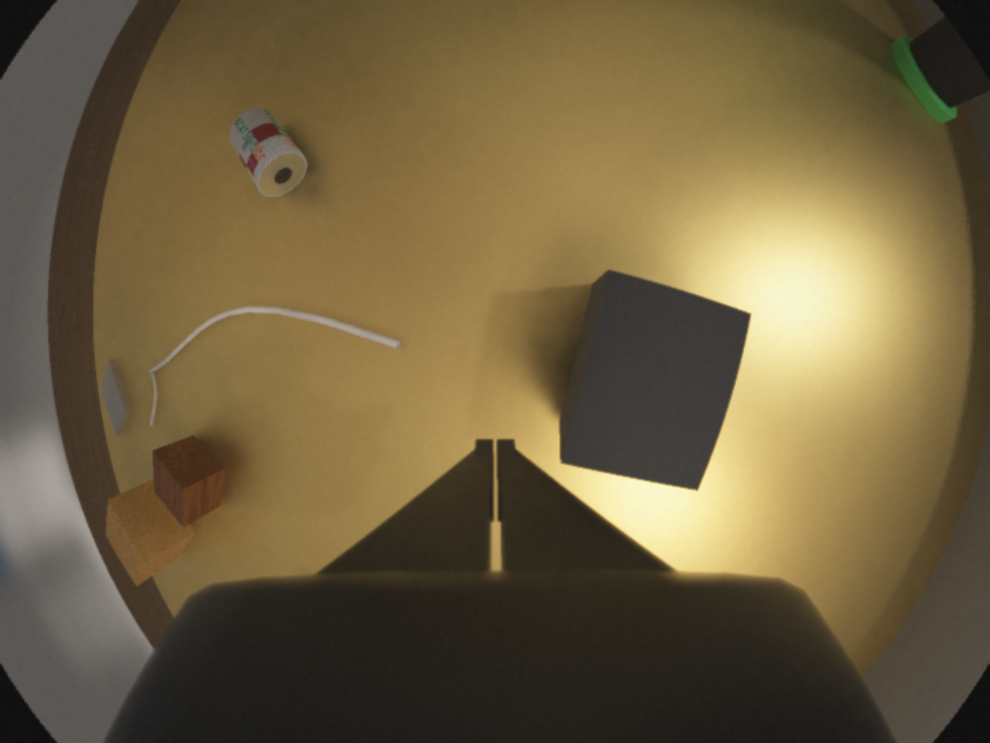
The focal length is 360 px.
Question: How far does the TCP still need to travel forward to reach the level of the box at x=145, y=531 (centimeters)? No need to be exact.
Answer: roughly 5 centimeters

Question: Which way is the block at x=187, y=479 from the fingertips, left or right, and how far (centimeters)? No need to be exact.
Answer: 23 centimeters left

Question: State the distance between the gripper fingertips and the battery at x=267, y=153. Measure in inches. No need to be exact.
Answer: roughly 8 inches

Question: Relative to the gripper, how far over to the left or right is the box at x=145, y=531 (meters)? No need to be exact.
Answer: 0.33 meters left

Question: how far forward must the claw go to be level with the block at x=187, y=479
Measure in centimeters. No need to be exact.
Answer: roughly 6 centimeters

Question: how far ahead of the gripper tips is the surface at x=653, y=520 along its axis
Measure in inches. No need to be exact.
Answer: roughly 2 inches

